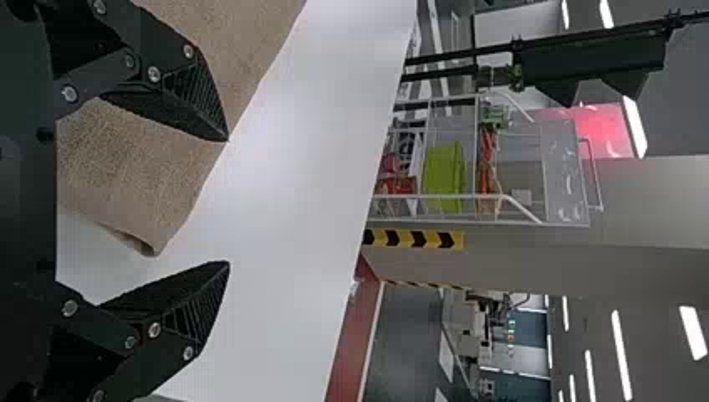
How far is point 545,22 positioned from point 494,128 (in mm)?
10833

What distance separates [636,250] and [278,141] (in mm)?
2340

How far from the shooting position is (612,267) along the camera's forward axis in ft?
7.38

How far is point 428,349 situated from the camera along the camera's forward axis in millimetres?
5537

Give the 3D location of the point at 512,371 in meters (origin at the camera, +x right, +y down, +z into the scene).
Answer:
(4.885, 5.489, 11.544)

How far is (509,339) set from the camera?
35.828 ft

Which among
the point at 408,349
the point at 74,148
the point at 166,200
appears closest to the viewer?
the point at 74,148

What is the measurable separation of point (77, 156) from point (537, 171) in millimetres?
2730

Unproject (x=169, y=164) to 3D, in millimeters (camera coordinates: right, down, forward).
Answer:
(-160, -29, 304)

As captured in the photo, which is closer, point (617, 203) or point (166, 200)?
point (166, 200)

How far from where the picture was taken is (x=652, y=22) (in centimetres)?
191.3

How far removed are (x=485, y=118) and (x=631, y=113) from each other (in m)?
4.22

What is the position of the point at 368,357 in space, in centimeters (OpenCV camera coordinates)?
(7.5, 135.3, 310.1)

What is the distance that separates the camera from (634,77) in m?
2.09

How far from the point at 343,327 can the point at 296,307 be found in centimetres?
226.1

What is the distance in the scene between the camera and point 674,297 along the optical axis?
2375 mm

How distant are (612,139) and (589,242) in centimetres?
89.9

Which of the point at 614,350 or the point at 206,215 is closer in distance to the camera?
the point at 206,215

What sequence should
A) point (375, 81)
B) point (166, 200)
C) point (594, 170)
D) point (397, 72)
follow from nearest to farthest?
point (166, 200), point (375, 81), point (397, 72), point (594, 170)

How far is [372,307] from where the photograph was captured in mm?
3181

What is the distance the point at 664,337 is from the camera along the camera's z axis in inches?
155.90

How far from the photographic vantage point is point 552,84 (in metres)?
2.24

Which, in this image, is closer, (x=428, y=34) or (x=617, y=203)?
(x=617, y=203)
